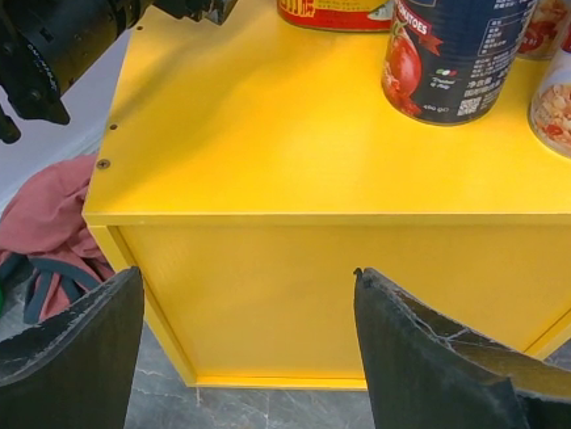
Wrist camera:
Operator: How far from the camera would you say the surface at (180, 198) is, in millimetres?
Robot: 291 mm from the camera.
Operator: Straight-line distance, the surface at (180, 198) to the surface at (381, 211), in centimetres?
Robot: roughly 11.3 cm
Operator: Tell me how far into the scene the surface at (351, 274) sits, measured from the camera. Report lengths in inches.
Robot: The surface at (351, 274) sits about 14.0 in away.
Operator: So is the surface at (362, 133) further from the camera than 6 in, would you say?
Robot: yep
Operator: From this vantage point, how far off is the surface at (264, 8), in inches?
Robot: Roughly 15.4 in.
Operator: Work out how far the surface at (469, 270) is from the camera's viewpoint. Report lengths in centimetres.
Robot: The surface at (469, 270) sits about 34.8 cm away.
